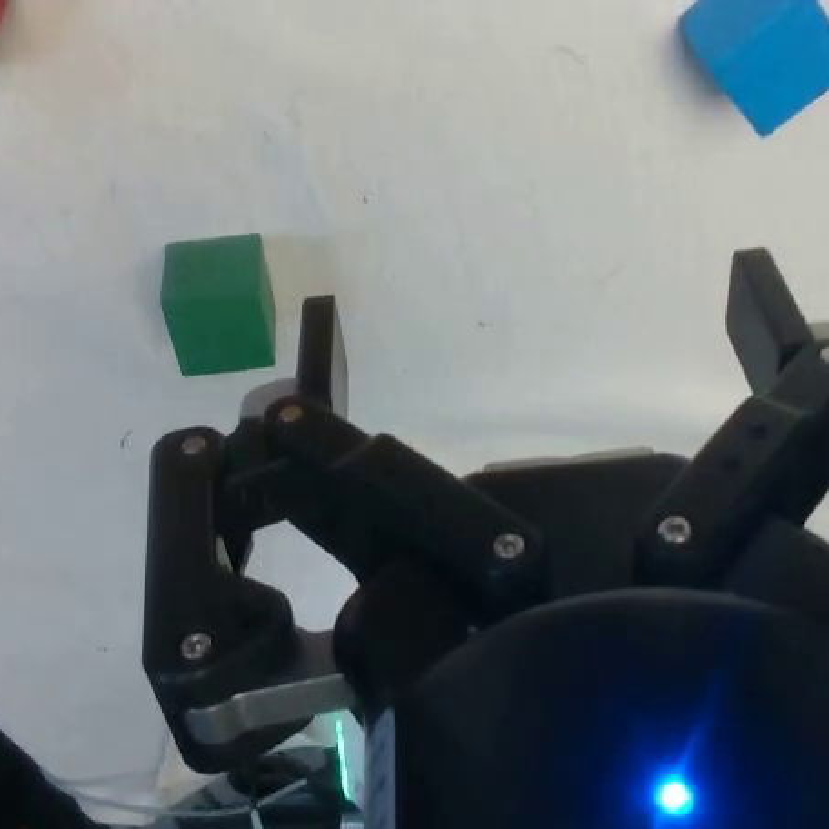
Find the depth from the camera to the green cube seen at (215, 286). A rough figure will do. 21 inches from the camera.
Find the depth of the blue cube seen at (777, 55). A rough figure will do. 19 inches from the camera.
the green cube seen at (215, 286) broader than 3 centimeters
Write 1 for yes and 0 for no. 1
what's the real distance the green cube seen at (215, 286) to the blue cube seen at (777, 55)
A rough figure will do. It comes to 11 inches.
